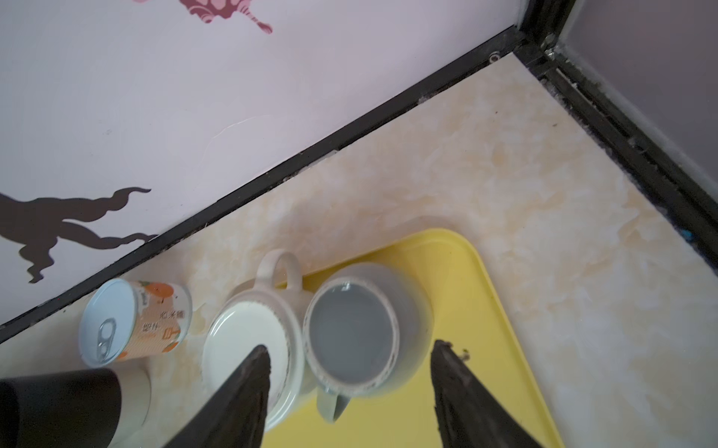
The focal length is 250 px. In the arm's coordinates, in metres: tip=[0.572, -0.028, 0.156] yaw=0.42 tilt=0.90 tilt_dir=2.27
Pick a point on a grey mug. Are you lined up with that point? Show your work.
Grey mug: pixel (352, 338)
Spot straight below the gripper: (369, 347)
Gap right in the image: about -0.009 m
Gap up in the image: about 0.003 m
Image right, in the arm's axes = (cos(yaw), sin(yaw)) = (cos(0.42), sin(0.42)) = (0.913, 0.408)
Image up, in the arm's axes = (-sin(yaw), cos(yaw)) = (-0.408, 0.913)
Move = gap right * image right + gap up * image up = -0.009 * (0.913, 0.408) + 0.003 * (-0.408, 0.913) = (-0.009, -0.001) m
Target = tip + move = (0.572, -0.028) + (-0.009, -0.001) = (0.563, -0.029) m
Length of the move = sqrt((-0.009)^2 + (-0.001)^2) = 0.009 m
Lined up (within 0.02 m)? 0.009 < 0.02, so yes
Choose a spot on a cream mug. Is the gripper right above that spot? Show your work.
Cream mug: pixel (245, 341)
Spot straight below the gripper: (369, 347)
Gap right in the image: about -0.090 m
Gap up in the image: about 0.000 m
Image right, in the arm's axes = (cos(yaw), sin(yaw)) = (cos(0.42), sin(0.42)) = (0.913, 0.408)
Image up, in the arm's axes = (-sin(yaw), cos(yaw)) = (-0.408, 0.913)
Move = gap right * image right + gap up * image up = -0.090 * (0.913, 0.408) + 0.000 * (-0.408, 0.913) = (-0.082, -0.037) m
Target = tip + move = (0.572, -0.028) + (-0.082, -0.037) = (0.490, -0.065) m
Length of the move = sqrt((-0.082)^2 + (-0.037)^2) = 0.090 m
Lined up (within 0.02 m)? 0.090 >= 0.02, so no
